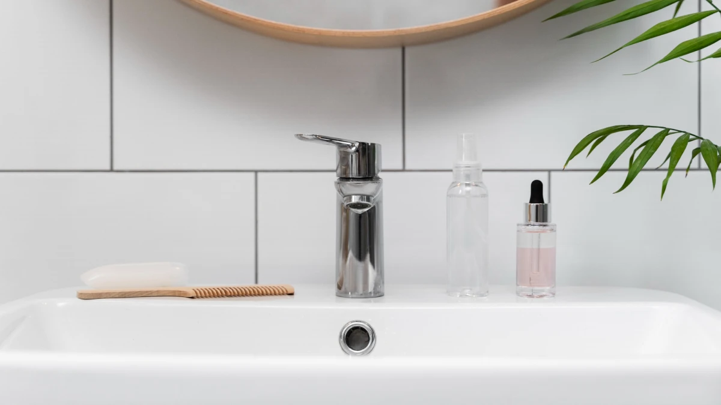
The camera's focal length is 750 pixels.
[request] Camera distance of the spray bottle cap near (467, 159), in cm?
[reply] About 70.4 cm from the camera.
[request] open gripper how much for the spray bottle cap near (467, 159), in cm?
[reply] 2.2 cm wide.
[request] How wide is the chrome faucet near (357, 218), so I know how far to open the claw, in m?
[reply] It measures about 0.043 m.
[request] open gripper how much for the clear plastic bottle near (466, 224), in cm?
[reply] Best guess: 3.8 cm.
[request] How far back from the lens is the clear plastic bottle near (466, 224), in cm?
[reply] Somewhere near 71.1 cm.
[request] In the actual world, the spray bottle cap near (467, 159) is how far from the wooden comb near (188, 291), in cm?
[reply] Straight line: 28.6 cm.
